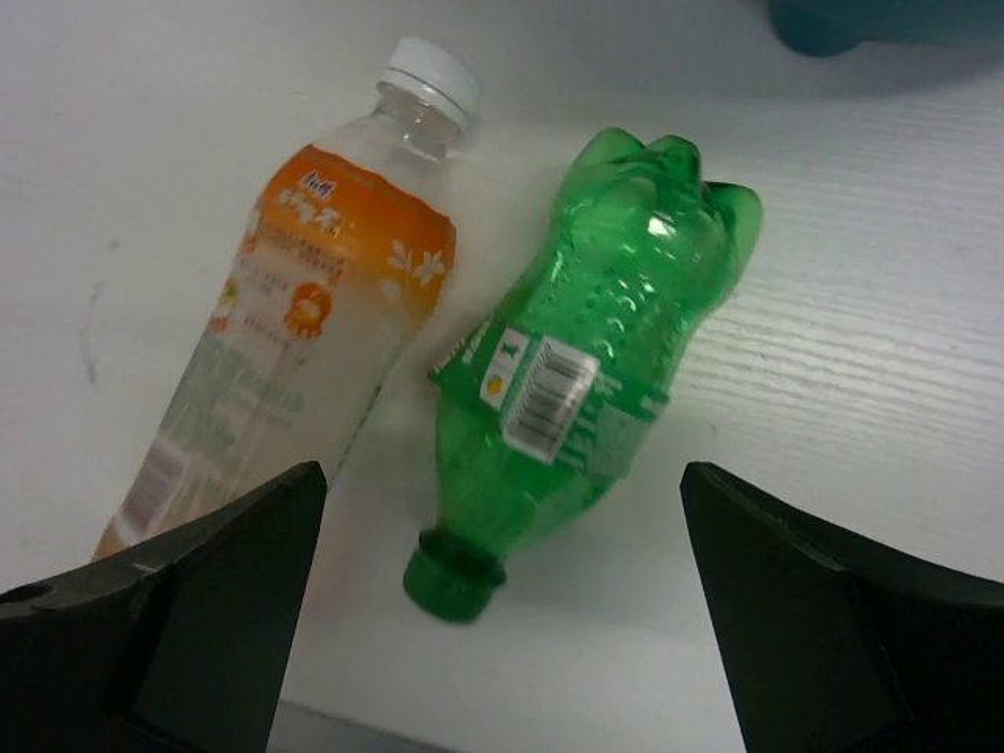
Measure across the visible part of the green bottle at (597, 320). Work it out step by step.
True size ≈ 15.2 cm
Endpoints: (411, 598), (699, 170)
Apparent size = √((699 − 411)² + (598 − 170)²) = 516 px
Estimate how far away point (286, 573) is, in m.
0.123
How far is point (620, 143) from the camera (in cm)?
17.4
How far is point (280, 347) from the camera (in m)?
0.178
